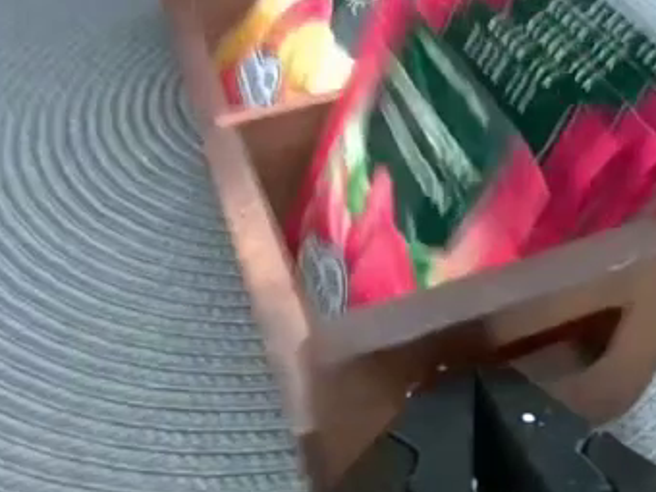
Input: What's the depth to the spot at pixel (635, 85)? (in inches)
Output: It's about 4.3 in away.
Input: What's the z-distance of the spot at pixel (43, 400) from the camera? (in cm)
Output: I'd estimate 16.2 cm.
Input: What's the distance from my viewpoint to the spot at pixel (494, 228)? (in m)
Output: 0.112 m, roughly.
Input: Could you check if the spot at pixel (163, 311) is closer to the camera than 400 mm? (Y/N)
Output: Y
